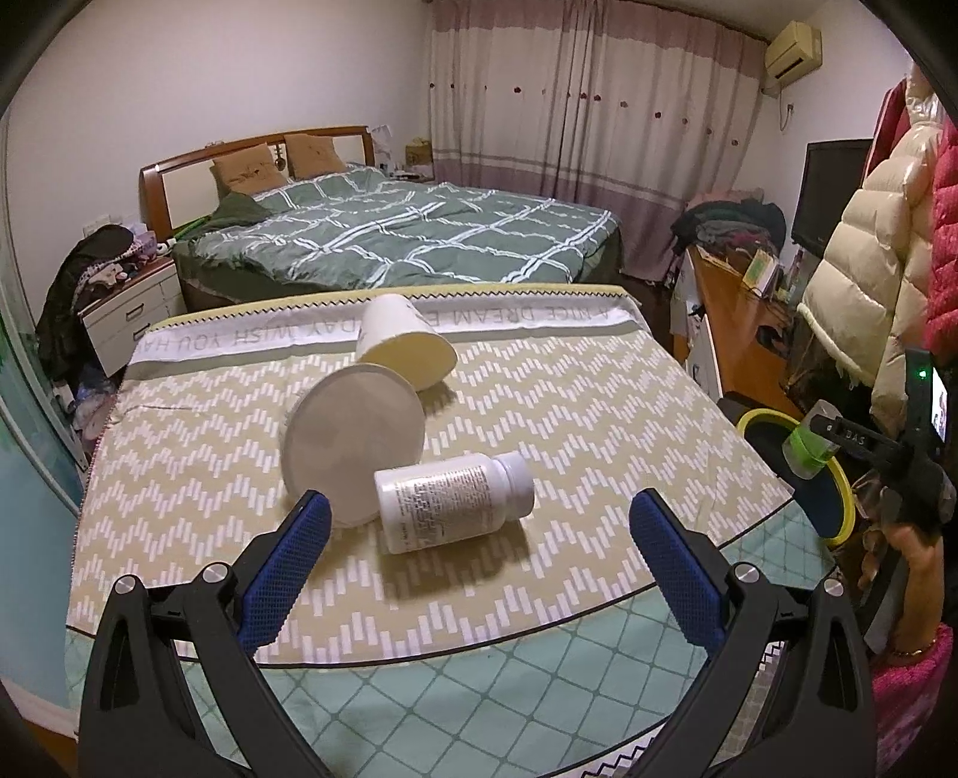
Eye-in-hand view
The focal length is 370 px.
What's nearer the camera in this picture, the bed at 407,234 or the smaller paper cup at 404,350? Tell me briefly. Closer: the smaller paper cup
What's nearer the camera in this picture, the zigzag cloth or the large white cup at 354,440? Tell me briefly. Closer: the large white cup
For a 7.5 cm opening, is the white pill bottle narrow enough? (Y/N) Y
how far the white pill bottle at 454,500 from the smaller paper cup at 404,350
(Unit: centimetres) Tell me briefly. approx 13.6 cm
